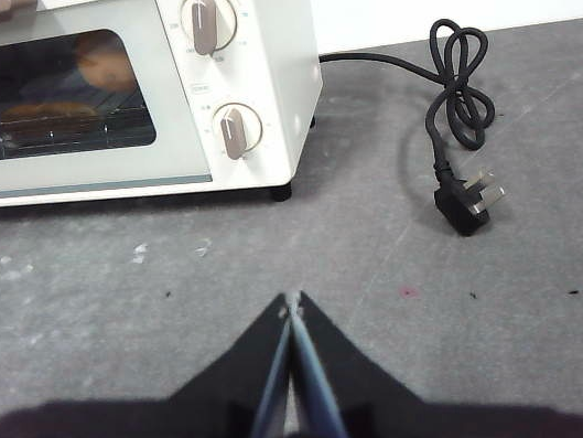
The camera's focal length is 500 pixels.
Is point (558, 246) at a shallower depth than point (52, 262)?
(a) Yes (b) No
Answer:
(a) Yes
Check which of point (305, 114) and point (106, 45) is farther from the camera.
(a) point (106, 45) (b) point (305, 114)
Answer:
(b) point (305, 114)
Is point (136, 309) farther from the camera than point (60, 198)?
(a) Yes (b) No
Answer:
(b) No
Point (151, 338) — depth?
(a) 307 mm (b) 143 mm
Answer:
(a) 307 mm
